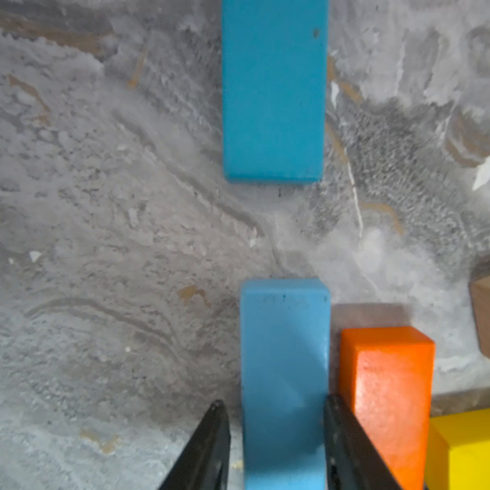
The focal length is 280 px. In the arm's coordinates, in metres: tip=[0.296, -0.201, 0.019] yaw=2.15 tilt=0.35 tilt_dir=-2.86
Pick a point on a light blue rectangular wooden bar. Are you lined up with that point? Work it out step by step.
Light blue rectangular wooden bar: pixel (283, 362)
Spot straight below the gripper: (276, 407)
Gap right in the picture ≈ 0.001 m
Gap up in the picture ≈ 0.021 m
Picture right, in the arm's axes = (cos(yaw), sin(yaw)) = (cos(2.15), sin(2.15)) = (-0.547, 0.837)
Picture up, in the arm's axes = (-sin(yaw), cos(yaw)) = (-0.837, -0.547)
Move = gap right × picture right + gap up × picture up = 0.001 × (-0.547, 0.837) + 0.021 × (-0.837, -0.547) = (-0.018, -0.011) m
Goal = tip + move = (0.296, -0.201) + (-0.018, -0.011) = (0.278, -0.212) m
Distance to move = √((-0.018)² + (-0.011)²) = 0.021 m
Lined up (within 0.02 m)? 0.021 ≥ 0.02, so no
